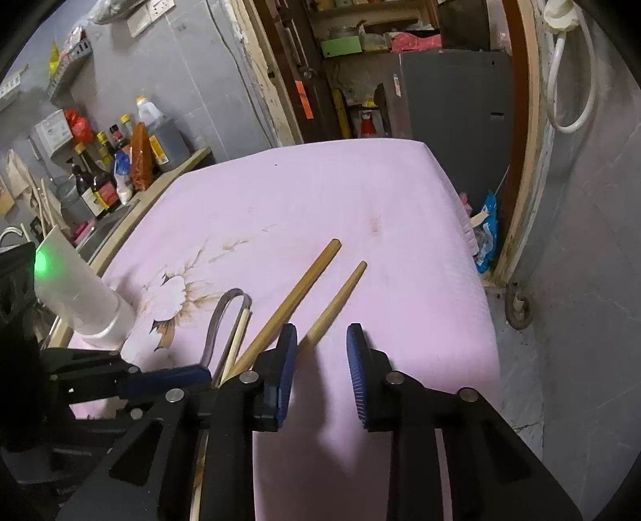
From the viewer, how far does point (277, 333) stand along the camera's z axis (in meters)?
0.15

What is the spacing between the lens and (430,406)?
0.208ft

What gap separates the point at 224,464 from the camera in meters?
0.04

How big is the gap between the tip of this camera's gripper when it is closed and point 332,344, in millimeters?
11

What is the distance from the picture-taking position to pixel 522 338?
0.68 meters

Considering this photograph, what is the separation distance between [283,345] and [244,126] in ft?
2.08

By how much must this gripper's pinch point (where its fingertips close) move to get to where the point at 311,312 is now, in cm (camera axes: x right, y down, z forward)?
(-0.5, -0.8, 2.4)

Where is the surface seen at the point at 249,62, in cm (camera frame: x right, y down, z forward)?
(-16.2, -48.9, 41.8)

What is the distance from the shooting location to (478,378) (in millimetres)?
95

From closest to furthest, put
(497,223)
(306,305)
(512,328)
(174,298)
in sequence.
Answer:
(306,305), (174,298), (512,328), (497,223)

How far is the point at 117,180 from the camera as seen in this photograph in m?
0.51

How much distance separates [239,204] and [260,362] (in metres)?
0.22

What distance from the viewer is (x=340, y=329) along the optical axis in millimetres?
140

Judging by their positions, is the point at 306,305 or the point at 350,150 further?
the point at 350,150

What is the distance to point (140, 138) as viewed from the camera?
0.47m

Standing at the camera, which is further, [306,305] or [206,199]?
[206,199]

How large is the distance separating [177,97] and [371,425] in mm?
782

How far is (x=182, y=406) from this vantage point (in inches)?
2.42

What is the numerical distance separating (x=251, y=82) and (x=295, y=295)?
0.58 meters

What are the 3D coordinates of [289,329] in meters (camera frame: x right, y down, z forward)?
(-0.014, 0.030, 0.117)

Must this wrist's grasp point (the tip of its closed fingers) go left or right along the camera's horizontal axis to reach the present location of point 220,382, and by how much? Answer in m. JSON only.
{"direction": "left", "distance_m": 0.063}

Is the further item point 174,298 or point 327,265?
point 174,298

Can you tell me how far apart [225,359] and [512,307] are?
103.8 centimetres

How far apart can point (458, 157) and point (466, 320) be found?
98.4 centimetres

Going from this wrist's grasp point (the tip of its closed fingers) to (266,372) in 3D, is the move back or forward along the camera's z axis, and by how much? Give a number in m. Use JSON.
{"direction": "back", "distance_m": 0.044}

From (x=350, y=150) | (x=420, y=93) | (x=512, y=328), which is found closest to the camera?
(x=350, y=150)

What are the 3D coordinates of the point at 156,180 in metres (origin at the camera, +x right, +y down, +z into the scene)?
(-0.454, -0.244, 0.555)
